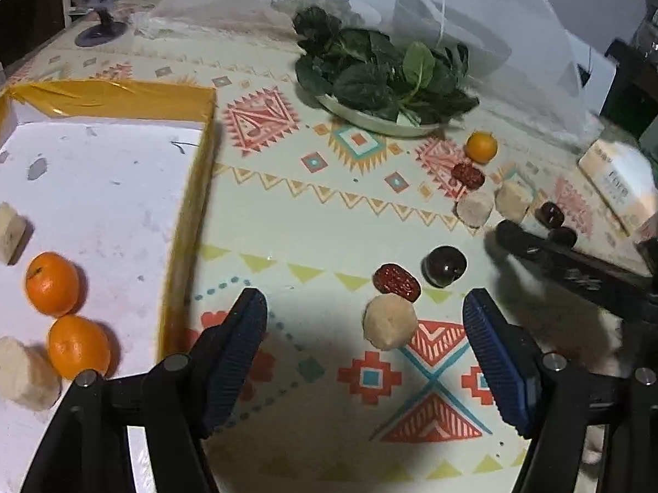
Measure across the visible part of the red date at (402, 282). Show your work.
Physical size ≈ 3.1 cm
Endpoints: (374, 274), (420, 288)
Size in pixels = sqrt((420 - 374)^2 + (288 - 274)^2) = 48 px
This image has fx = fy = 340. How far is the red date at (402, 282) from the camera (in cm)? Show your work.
Depth = focal length * physical size / size in pixels = 340 * 3.1 / 48 = 22.0 cm
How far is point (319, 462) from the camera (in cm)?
13.6
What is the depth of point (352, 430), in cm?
15.2
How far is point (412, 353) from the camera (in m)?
0.193
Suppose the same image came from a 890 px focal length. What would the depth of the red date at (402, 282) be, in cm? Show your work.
Depth = focal length * physical size / size in pixels = 890 * 3.1 / 48 = 57.5 cm
